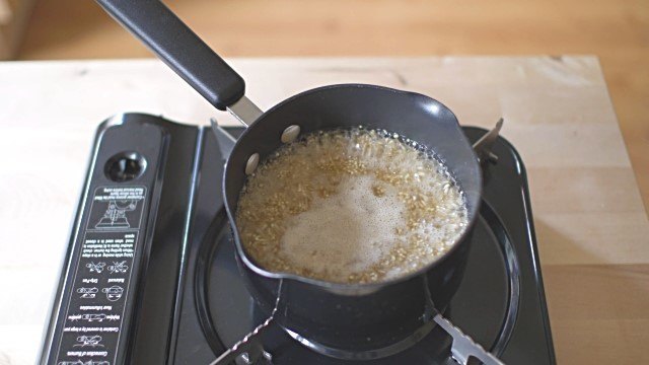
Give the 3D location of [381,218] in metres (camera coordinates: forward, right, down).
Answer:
(0.63, 0.05, 0.03)

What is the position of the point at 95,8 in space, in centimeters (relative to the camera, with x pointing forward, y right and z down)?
(107, -35, -27)

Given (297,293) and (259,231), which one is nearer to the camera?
(297,293)

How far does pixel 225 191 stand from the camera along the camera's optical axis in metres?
0.56

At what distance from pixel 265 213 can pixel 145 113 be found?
273 millimetres

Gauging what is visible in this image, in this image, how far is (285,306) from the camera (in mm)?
559

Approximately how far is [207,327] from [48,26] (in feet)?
2.08

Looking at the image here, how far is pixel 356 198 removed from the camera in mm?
652

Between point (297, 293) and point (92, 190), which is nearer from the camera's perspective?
point (297, 293)

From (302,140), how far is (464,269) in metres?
0.20

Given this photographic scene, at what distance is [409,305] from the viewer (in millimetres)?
550

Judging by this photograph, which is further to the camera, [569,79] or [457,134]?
[569,79]

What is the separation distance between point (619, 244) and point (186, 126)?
49 centimetres

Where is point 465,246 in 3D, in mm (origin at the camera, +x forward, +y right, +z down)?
(543, 110, 50)

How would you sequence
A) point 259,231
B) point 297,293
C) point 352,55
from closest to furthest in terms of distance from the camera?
point 297,293 < point 259,231 < point 352,55

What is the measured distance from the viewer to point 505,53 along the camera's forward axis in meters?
1.02

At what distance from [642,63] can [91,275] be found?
0.80 m

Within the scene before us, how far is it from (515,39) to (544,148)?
0.27 m

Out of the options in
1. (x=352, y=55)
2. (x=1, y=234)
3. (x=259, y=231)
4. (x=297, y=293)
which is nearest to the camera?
(x=297, y=293)

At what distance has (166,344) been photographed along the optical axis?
0.63 metres

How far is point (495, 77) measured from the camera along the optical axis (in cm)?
88

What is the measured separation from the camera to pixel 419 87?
883 mm

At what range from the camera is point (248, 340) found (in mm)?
586
